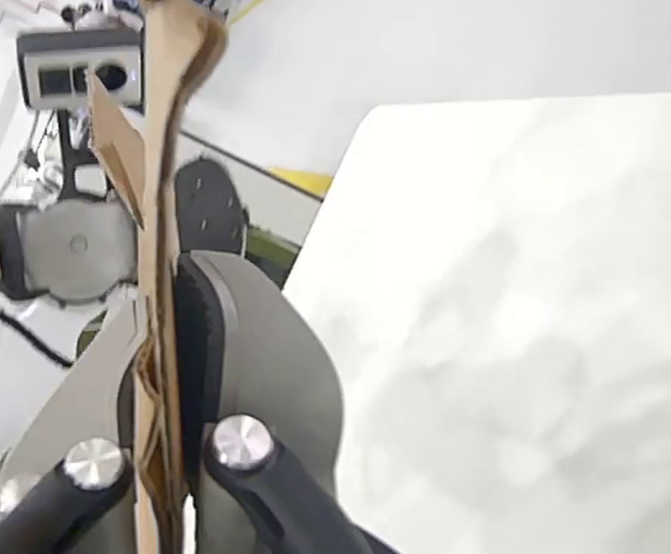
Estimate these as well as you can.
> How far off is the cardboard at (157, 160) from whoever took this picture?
95 mm
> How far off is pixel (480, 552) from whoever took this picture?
325 mm
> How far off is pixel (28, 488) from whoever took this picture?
73 mm
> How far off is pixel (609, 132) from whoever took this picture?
360 mm
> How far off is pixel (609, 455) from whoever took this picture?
288 mm
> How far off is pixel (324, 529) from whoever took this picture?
74 mm
